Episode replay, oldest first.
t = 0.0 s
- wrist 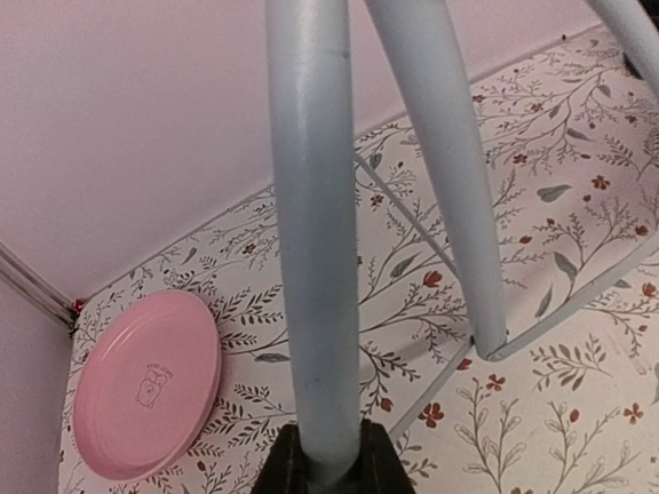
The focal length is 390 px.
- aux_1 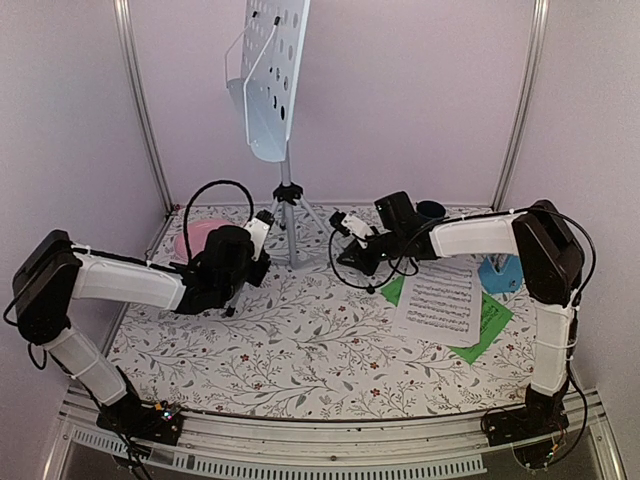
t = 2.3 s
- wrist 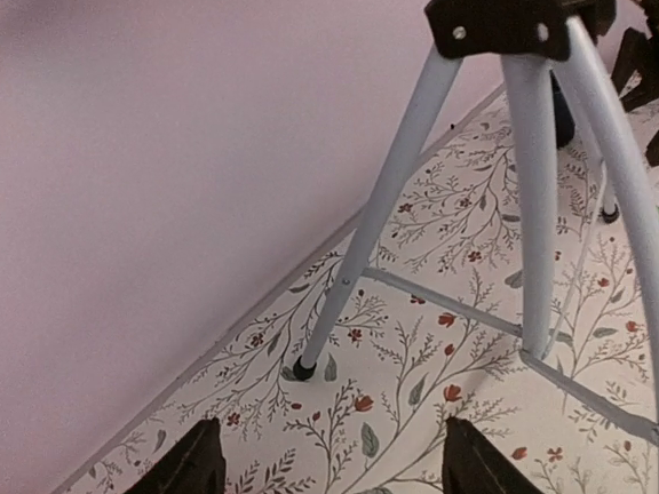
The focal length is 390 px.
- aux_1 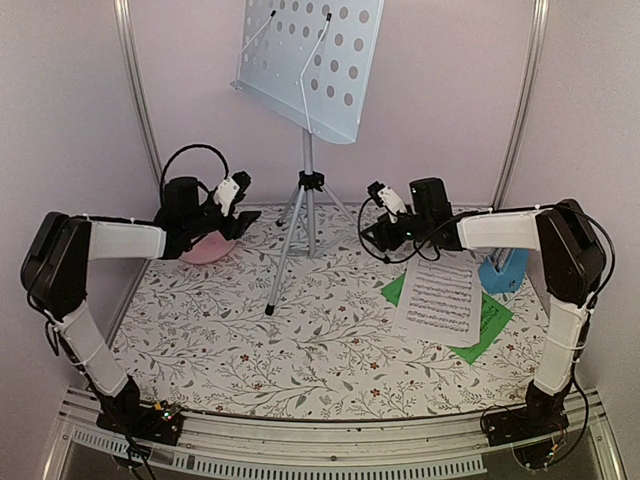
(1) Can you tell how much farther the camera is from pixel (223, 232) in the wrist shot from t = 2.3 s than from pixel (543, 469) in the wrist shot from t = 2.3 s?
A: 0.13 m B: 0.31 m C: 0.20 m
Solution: C
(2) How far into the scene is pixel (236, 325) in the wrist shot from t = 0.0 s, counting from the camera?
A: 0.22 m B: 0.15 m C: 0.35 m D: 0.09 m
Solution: C
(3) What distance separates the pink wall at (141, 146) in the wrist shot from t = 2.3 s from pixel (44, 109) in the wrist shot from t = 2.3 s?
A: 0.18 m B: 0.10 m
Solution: B
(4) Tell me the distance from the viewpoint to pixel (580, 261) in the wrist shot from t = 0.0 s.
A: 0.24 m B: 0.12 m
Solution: A
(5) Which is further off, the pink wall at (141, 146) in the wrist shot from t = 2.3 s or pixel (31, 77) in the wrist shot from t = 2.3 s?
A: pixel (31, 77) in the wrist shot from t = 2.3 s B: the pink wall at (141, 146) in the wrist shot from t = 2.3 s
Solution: B
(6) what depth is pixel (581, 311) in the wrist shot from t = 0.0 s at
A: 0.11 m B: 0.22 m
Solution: B
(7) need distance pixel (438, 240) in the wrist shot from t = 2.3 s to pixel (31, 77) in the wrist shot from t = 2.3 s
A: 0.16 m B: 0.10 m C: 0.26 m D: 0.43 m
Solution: D
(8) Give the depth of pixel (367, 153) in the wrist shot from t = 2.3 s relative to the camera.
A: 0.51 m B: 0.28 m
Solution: A
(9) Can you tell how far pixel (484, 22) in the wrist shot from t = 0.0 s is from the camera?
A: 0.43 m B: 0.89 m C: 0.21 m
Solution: A
